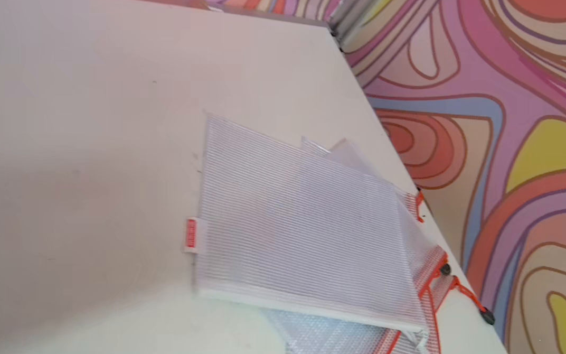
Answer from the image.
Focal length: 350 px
Looking at this photo, what's the depth of the bags at column 304, row 230?
A) 0.563 m
B) 0.350 m
B)

What is the direct line distance between point column 535, row 296 and the bags at column 304, row 230?
A) 1.648 m
B) 0.355 m
C) 0.165 m
D) 0.765 m
B)

Work out how far point column 268, row 179 is from the camera's viewpoint.
A) 0.357 m
B) 0.502 m
A)

Can you tell how far point column 104, row 260 is from the camera?
A) 0.231 m
B) 0.147 m
A)

Estimate how far from the lens point column 134, row 295 is.
A) 0.231 m
B) 0.150 m
C) 0.097 m
A)

What's the depth to point column 522, row 229?
A) 2.220 m
B) 0.499 m
C) 1.053 m
B)

Check which of point column 238, row 84 and point column 535, row 296 is farther from the camera.
A) point column 238, row 84
B) point column 535, row 296
B)

